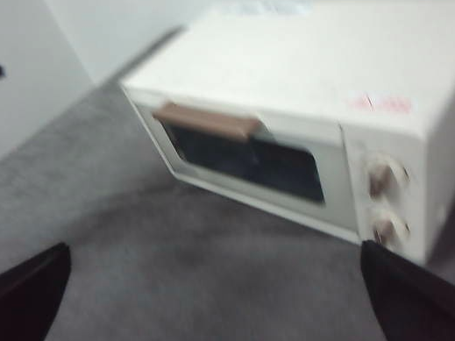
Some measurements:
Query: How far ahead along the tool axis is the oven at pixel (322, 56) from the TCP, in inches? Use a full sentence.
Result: The fingertips would come level with the oven at pixel (322, 56) after a forward move of 12in.
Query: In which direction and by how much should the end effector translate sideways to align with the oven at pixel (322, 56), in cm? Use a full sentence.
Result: Measured left/right from the fingertips, the oven at pixel (322, 56) sits 10cm to the right.
